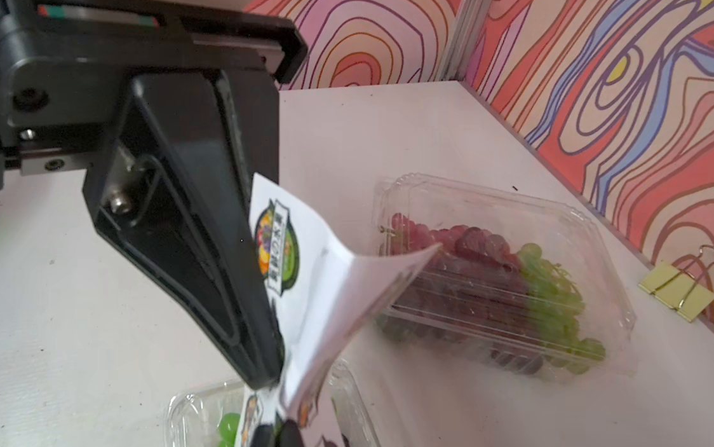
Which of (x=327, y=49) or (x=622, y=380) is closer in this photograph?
(x=622, y=380)

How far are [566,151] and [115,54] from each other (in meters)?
0.680

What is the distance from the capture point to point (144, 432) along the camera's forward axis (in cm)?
30.2

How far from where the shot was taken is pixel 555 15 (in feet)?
2.193

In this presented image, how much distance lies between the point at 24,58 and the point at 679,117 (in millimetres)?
638

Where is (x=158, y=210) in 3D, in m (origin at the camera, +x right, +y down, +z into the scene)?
(-0.066, -0.004, 0.131)

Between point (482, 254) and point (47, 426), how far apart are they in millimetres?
379

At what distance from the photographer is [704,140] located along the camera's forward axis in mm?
531

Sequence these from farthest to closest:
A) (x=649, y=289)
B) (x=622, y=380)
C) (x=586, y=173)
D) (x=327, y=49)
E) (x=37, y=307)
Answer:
(x=327, y=49)
(x=586, y=173)
(x=649, y=289)
(x=622, y=380)
(x=37, y=307)

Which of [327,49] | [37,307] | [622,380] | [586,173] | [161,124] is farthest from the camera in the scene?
[327,49]

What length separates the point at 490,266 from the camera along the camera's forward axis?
0.412 metres

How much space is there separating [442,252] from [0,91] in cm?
36.6

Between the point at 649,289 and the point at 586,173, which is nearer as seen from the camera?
the point at 649,289

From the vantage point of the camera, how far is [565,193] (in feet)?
2.045

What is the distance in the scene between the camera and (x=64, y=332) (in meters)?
0.332

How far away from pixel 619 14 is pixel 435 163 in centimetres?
27.7

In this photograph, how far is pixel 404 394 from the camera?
1.233 ft

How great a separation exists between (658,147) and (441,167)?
0.787ft

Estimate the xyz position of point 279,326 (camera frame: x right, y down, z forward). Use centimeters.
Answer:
(-2.1, 2.5, 11.3)

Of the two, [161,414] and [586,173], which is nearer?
[161,414]

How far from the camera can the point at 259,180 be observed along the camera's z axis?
0.110 meters

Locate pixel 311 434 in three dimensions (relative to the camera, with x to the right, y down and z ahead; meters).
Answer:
(-0.012, 0.049, 0.109)

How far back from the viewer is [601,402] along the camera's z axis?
419 millimetres
